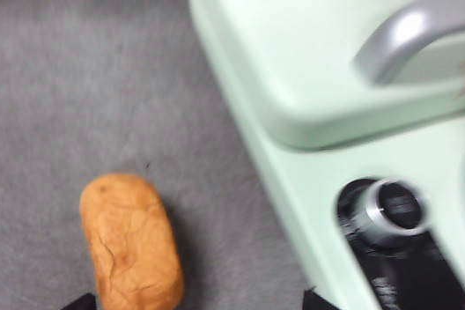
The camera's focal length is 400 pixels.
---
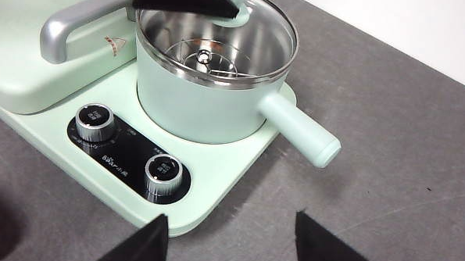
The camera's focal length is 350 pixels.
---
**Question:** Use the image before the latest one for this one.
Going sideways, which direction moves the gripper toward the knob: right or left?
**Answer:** Right.

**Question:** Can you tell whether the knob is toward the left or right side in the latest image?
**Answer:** Left.

